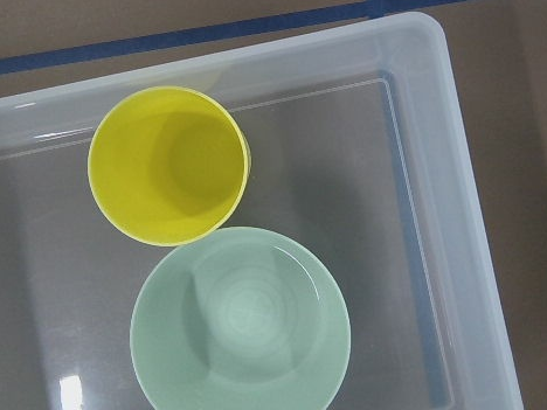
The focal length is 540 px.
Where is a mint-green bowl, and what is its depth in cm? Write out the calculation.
Position in the image: (240, 325)
Edges: (132, 318), (347, 318)
Apparent size = 347 - 132 = 215 px
Actual size: about 12.2 cm
Distance = focal length * actual size / apparent size = 540 * 12.2 / 215 = 30.6 cm
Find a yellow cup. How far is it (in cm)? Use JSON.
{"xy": [170, 161], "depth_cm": 33.2}
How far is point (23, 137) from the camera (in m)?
0.34
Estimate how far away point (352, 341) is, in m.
0.34
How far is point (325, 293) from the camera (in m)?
0.32
